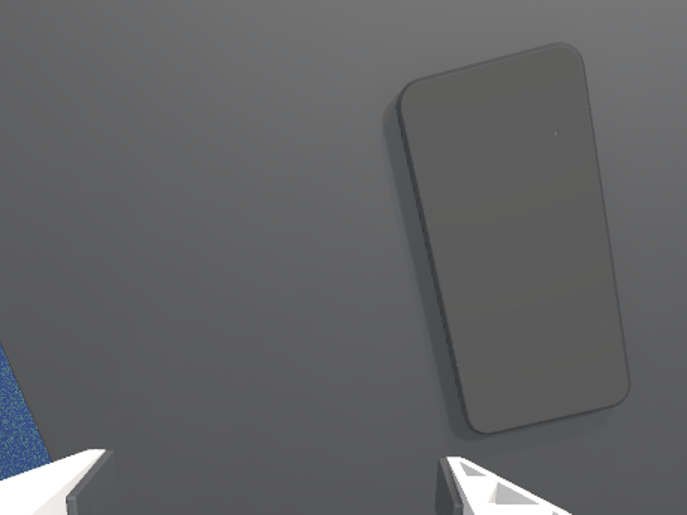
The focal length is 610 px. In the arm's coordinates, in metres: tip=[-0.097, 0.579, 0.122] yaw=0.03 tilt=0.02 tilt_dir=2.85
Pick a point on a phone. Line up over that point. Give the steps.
Phone: pixel (517, 237)
Spot straight below the gripper: (310, 354)
Offset right in the picture ≈ 0.083 m
Offset up in the picture ≈ 0.055 m
Picture right, in the arm's axes = (cos(yaw), sin(yaw)) = (cos(0.03), sin(0.03)) = (1.000, 0.030)
Picture up, in the arm's axes = (-sin(yaw), cos(yaw)) = (-0.030, 1.000)
Move = offset right × picture right + offset up × picture up = 0.083 × (1.000, 0.030) + 0.055 × (-0.030, 1.000) = (0.081, 0.057) m
Goal = tip + move = (-0.097, 0.579) + (0.081, 0.057) = (-0.016, 0.636) m
Length of the move = √(0.081² + 0.057²) = 0.099 m
Lined up before moving (within 0.02 m)? 0.099 ≥ 0.02, so no
